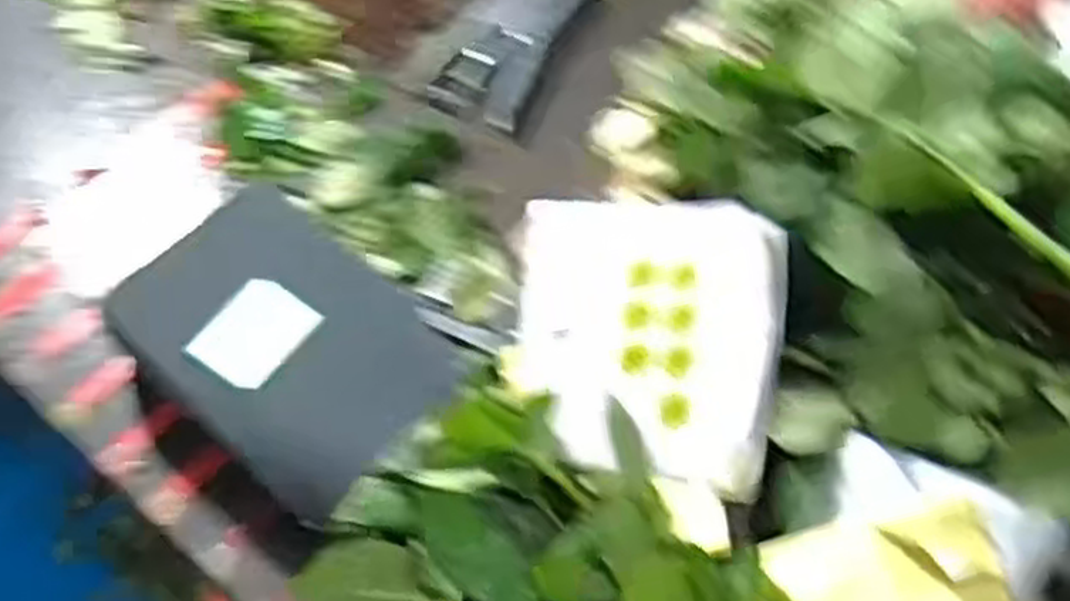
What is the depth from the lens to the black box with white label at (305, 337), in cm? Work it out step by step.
Opposite edges: (181, 238), (388, 447)
Physical size parallel to the image plane ≈ 19.3 cm
Apparent size = √((388 − 181)² + (447 − 238)²) = 294 px
Focal length ≈ 1100 px
Depth = focal length × physical size ÷ apparent size = 1100 × 19.3 ÷ 294 = 72.2 cm
